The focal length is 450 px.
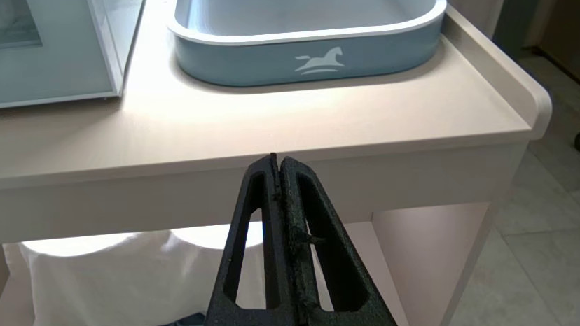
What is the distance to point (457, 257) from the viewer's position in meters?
0.623

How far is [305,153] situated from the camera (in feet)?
1.453

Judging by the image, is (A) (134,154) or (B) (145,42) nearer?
(A) (134,154)

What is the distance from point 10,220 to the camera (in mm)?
449

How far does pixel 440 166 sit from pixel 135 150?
0.309 metres

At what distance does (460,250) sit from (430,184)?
0.162 m

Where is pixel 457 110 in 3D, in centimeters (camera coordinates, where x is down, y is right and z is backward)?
(-5.2, 16.8, -48.7)

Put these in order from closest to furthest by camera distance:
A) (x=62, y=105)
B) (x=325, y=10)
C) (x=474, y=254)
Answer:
(x=62, y=105)
(x=474, y=254)
(x=325, y=10)

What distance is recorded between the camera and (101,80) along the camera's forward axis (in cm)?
48.2

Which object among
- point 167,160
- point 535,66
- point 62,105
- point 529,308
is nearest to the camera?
point 167,160

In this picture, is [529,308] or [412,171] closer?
[412,171]

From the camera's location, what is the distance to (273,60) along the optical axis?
1.694 ft

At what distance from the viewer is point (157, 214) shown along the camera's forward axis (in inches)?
18.56

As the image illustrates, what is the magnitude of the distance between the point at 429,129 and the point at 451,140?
2.3 centimetres

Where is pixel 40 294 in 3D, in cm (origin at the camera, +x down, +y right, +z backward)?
(21.0, -40.0, -67.8)

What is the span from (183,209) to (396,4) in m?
0.442

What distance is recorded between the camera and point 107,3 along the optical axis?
19.30 inches

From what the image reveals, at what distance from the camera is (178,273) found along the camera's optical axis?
0.680 m

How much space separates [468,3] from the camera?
1.111m

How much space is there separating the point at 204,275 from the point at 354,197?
0.304 meters

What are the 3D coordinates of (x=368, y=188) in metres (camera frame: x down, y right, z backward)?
(0.028, 0.080, -0.489)

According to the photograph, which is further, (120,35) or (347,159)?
(120,35)

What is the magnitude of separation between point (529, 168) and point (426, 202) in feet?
4.582
